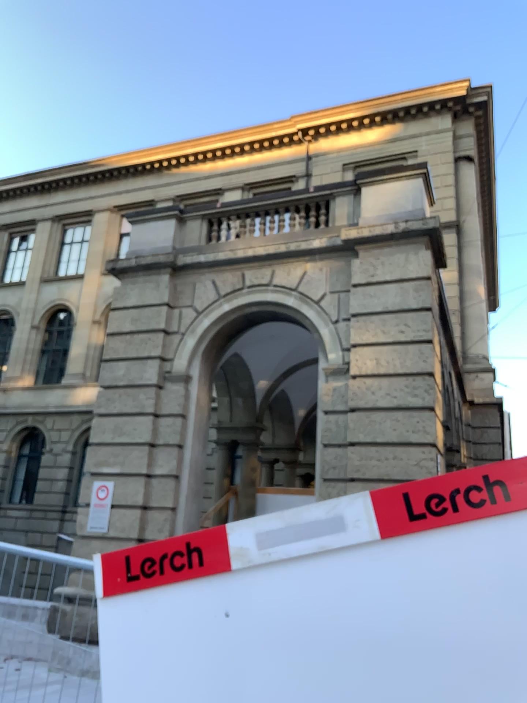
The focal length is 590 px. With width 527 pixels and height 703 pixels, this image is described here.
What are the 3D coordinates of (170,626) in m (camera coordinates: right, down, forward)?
(-0.31, 0.94, 1.96)

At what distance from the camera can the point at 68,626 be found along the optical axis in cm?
241

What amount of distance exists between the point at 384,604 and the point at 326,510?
32 centimetres

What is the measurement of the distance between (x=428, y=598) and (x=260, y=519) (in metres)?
0.57

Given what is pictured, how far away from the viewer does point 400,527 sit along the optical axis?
1809mm

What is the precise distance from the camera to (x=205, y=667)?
1.88 metres

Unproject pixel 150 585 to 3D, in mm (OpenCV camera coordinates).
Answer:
(-377, 815, 1999)

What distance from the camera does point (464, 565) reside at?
1.72m

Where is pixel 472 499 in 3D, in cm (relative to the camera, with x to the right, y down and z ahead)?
(62, 46, 176)

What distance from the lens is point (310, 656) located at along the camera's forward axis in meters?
1.79

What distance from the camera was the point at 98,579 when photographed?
6.79 ft

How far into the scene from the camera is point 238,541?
6.44 ft

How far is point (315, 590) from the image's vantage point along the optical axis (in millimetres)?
1849

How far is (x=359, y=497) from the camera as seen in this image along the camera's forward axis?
1.88 meters
